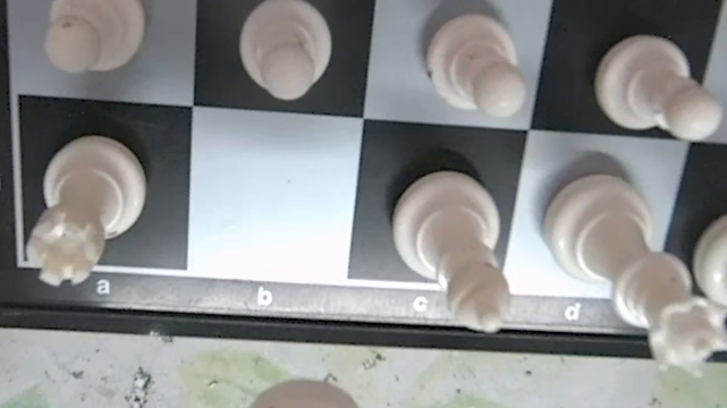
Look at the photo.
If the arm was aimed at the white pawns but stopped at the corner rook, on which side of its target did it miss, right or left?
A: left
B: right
A
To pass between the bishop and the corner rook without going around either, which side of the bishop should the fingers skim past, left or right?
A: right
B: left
B
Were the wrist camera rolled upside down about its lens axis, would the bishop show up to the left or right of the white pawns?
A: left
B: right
A
